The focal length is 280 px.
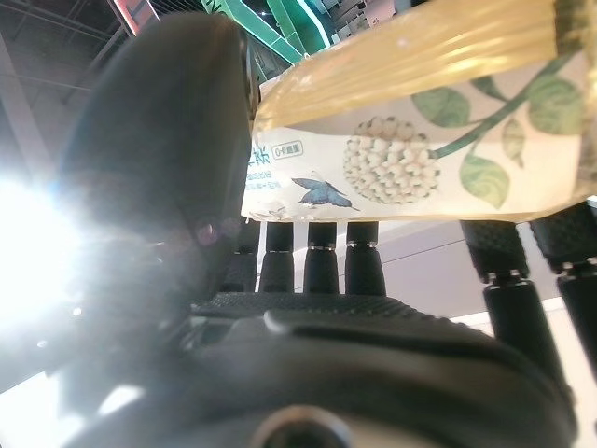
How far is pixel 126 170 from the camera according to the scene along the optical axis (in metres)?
0.050

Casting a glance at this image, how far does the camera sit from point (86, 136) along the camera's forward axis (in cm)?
5.0

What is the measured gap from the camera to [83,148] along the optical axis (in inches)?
1.96

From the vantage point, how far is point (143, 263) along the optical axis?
0.163 ft

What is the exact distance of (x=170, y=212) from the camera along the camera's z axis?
0.167 feet

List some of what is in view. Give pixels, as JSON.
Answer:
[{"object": "bottle", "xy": [420, 159]}]

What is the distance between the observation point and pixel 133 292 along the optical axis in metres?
0.050

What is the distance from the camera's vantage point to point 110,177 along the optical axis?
0.050m

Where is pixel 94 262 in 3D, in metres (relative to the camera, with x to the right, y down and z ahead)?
(-0.031, 0.007, 0.049)

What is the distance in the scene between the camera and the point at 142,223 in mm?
50
